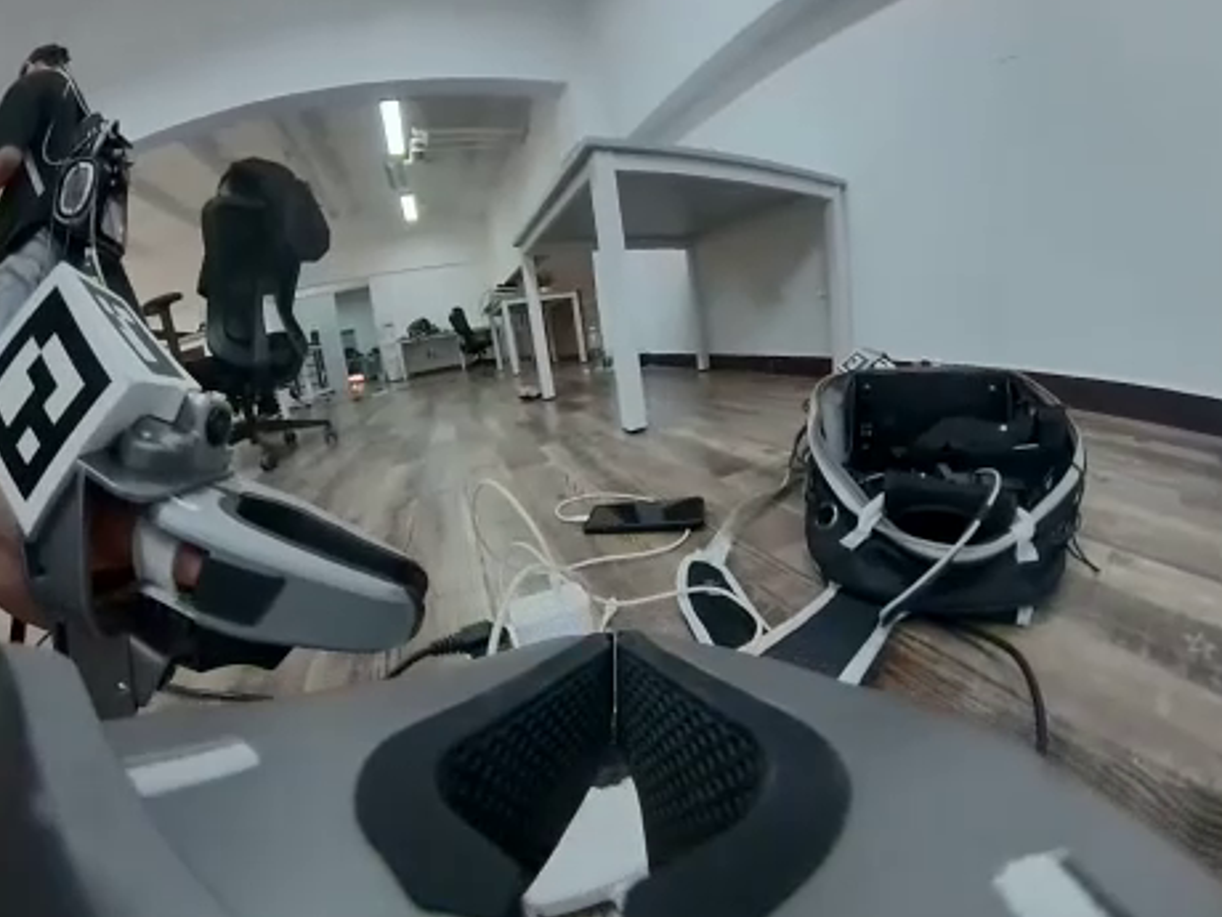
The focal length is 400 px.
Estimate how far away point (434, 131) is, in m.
3.621
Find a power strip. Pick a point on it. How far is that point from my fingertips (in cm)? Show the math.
Where the fingertips would meet: pixel (596, 627), depth: about 10.7 cm
Power strip: pixel (551, 615), depth: about 24.9 cm
Forward = object depth - fingertip depth = 24.9 - 10.7 = 14.2 cm
Right of the fingertips: about -3.9 cm
Down from the fingertips: about 6.3 cm
Total distance = sqrt(forward^2 + right^2 + down^2) = sqrt(14.2^2 + (-3.9)^2 + 6.3^2) = 16.0 cm
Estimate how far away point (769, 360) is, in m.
1.840
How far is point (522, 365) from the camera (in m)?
4.523
